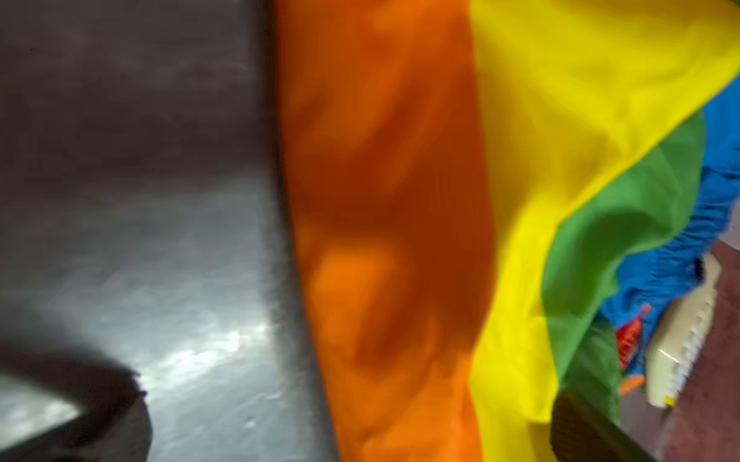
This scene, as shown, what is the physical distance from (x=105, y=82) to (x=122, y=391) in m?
0.064

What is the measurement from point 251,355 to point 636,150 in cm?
12.0

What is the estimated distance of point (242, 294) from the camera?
0.353 feet

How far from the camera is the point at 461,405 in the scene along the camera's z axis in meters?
0.114

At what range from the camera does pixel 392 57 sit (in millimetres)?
93

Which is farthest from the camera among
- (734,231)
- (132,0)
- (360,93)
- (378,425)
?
(734,231)

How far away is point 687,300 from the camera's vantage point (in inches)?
16.58

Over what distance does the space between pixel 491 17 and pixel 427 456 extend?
0.109 metres

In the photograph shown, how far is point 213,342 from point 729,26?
6.00 inches

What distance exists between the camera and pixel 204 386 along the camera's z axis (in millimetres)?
109

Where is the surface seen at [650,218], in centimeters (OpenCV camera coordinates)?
(10.4, -0.5, 15.9)

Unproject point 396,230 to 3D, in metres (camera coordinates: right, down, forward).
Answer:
(0.006, -0.001, 0.104)

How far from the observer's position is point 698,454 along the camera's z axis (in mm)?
677

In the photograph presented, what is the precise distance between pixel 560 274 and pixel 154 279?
138mm

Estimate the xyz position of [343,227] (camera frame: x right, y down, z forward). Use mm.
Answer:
(-7, -1, 101)

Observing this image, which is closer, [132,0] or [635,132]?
[132,0]

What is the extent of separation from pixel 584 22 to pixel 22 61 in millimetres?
121

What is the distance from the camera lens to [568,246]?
157 millimetres

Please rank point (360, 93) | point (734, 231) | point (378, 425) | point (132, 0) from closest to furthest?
point (132, 0) < point (360, 93) < point (378, 425) < point (734, 231)

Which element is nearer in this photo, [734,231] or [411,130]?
[411,130]

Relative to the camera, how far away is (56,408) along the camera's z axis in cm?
8.6

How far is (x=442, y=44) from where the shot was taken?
0.097 meters
